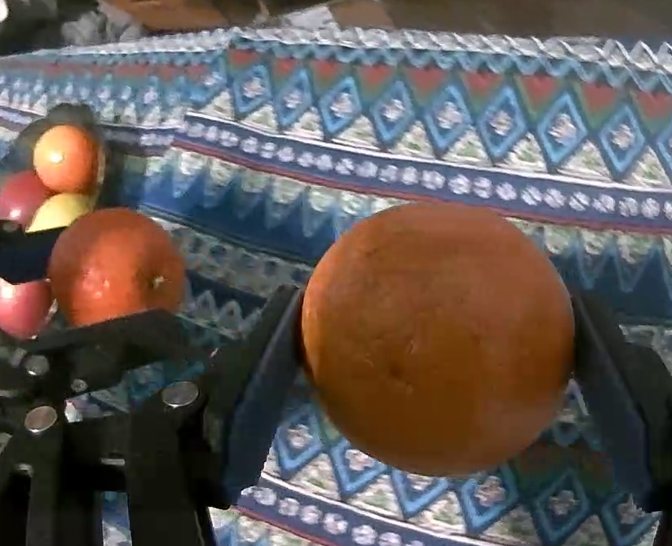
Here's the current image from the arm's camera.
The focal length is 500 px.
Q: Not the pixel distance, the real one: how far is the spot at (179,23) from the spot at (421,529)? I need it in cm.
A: approximately 103.5 cm
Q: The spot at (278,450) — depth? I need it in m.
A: approximately 0.280 m
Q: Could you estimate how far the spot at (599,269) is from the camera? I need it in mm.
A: approximately 248 mm
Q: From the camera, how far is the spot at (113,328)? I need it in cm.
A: approximately 13.8 cm
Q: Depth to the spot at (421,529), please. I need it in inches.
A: approximately 9.4 in
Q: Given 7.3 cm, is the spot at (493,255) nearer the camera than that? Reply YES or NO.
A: NO
